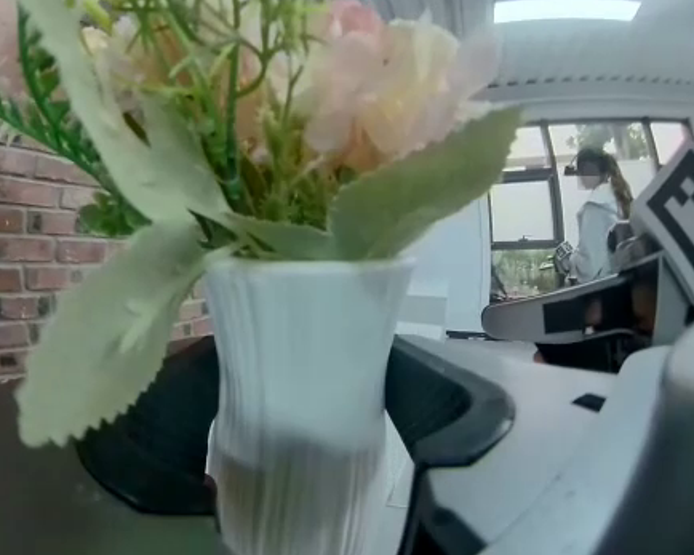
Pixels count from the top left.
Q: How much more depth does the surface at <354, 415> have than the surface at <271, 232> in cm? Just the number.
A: 2.2
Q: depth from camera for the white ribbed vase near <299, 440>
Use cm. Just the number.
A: 7.6
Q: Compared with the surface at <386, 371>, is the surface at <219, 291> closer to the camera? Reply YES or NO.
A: YES
